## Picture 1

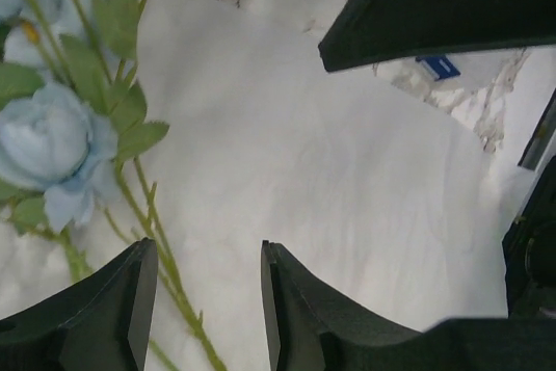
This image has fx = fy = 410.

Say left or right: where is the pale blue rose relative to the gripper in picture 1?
left
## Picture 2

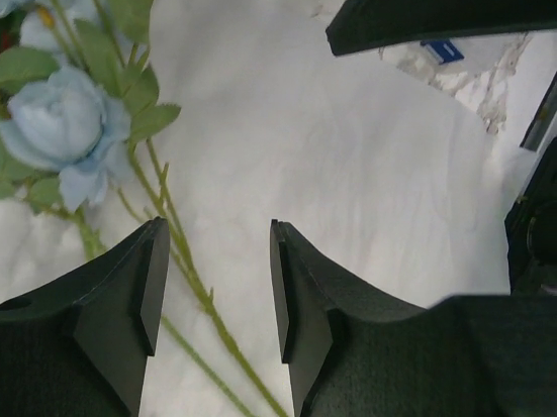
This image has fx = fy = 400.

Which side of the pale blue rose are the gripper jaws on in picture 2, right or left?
right
